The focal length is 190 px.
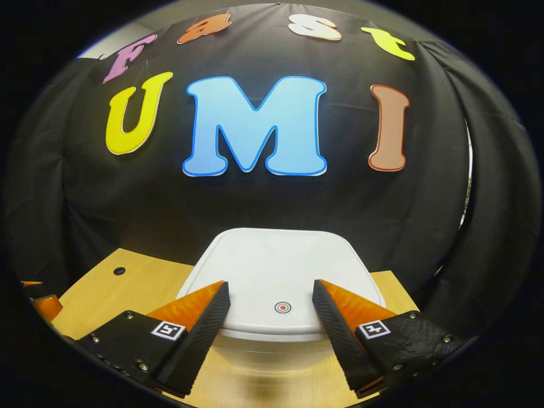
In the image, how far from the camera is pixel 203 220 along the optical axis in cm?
46.9

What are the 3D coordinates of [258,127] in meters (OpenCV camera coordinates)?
(-0.030, -0.189, 0.363)

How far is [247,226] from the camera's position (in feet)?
1.54

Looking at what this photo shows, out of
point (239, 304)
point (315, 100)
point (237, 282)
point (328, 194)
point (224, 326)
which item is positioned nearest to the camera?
point (224, 326)

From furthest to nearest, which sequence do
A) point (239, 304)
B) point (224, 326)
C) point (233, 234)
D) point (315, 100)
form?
point (315, 100)
point (233, 234)
point (239, 304)
point (224, 326)

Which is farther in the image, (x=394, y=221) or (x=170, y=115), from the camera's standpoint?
(x=394, y=221)

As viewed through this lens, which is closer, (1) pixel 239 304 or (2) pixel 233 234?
(1) pixel 239 304

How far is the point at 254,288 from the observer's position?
0.505 feet

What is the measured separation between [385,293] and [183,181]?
69.6cm

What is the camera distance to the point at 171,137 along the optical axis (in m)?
0.38

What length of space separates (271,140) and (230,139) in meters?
0.09

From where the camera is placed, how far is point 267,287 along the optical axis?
0.512ft

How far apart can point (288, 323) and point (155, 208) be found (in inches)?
20.09

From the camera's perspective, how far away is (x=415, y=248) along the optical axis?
1.532ft

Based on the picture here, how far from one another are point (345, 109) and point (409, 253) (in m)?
0.56

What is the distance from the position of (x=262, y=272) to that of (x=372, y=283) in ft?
0.40

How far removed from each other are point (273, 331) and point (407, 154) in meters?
0.56

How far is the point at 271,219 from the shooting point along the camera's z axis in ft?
1.51

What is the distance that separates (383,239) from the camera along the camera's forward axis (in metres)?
0.49

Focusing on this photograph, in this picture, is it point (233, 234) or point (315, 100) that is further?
point (315, 100)

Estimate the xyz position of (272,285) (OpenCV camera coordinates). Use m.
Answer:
(0.000, 0.090, 0.160)

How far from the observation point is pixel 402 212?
460mm

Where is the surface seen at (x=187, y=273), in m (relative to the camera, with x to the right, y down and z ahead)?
(-0.277, 0.256, 0.508)
